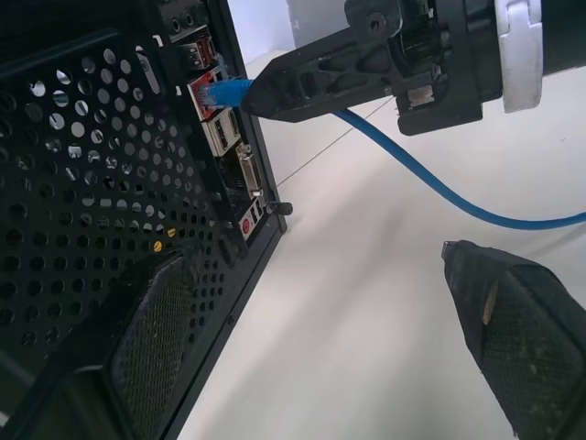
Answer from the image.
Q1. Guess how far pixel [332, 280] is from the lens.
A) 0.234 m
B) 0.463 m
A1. A)

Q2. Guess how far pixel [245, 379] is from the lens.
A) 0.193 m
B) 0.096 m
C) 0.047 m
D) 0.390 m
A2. A)

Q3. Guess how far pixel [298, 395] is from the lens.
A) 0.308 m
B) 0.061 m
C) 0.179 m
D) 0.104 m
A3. C)

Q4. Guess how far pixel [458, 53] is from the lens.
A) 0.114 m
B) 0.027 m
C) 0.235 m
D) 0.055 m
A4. A)

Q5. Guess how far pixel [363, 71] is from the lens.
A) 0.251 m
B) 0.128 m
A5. B)

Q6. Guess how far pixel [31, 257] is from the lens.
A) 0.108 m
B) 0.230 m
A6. A)

